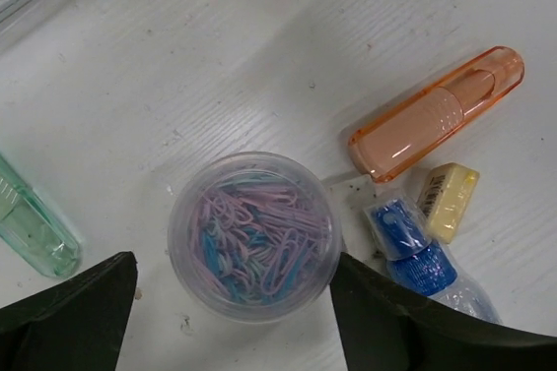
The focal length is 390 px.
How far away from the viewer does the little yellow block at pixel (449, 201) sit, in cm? Maybe 15.8 centimetres.
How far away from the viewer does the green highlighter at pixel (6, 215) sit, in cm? Maybe 17.6 centimetres.
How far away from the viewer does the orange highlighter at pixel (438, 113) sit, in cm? Maybe 16.7 centimetres.
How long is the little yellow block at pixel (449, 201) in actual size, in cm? Around 3.2 centimetres long.
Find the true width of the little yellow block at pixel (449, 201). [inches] Close to 0.8 inches.
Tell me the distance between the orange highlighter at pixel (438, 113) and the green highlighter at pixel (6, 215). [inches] 7.8 inches
